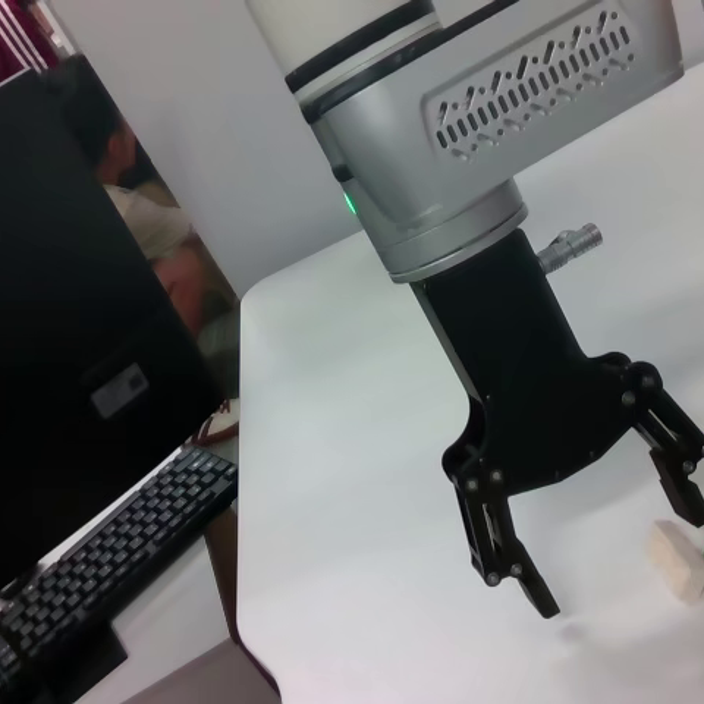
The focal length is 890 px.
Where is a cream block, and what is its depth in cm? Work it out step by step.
Position in the image: (682, 561)
Endpoints: (655, 522), (701, 595)
Size in the image = √((701 − 655)² + (595 − 522)²) = 86 px
Actual size ≈ 3.8 cm
Depth = focal length × actual size ÷ size in the image = 890 × 3.8 ÷ 86 = 39.3 cm
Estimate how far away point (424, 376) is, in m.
0.55
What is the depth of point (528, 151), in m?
0.27
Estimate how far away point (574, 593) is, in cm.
37.7
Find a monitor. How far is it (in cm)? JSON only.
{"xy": [25, 338], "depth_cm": 70.5}
